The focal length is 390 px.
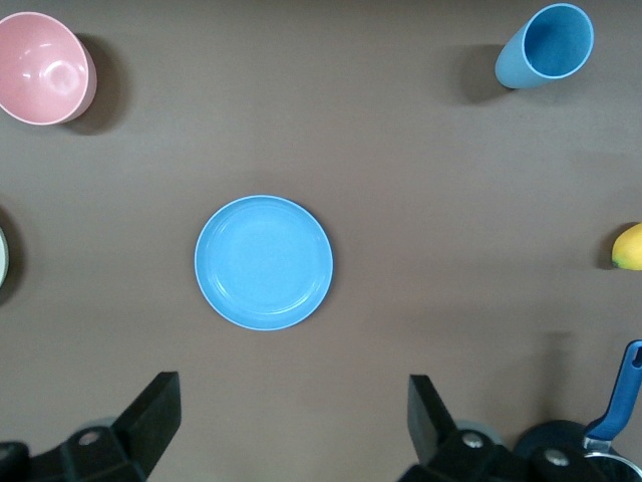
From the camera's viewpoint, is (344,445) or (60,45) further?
(344,445)

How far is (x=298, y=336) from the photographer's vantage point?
1.945 ft

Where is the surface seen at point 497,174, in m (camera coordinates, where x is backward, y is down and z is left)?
(-0.547, -0.097, -0.246)

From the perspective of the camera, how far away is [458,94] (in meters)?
0.532

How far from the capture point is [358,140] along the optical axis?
1.787ft

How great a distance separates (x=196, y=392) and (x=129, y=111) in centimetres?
43.3

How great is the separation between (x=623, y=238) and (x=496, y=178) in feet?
0.632

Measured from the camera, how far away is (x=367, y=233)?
565 millimetres

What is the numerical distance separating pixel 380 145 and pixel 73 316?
0.534 m

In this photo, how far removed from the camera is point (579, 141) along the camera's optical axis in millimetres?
537

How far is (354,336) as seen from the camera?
591 mm

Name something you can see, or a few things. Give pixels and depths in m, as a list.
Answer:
- blue dish (263, 263): 0.572 m

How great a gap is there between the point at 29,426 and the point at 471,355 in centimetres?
71.9

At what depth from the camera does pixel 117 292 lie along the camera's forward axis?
589 mm

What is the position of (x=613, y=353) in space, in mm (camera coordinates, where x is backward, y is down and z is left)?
(-585, 169, -441)

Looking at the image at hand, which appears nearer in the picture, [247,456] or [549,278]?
[549,278]

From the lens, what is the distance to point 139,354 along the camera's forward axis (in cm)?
60.5
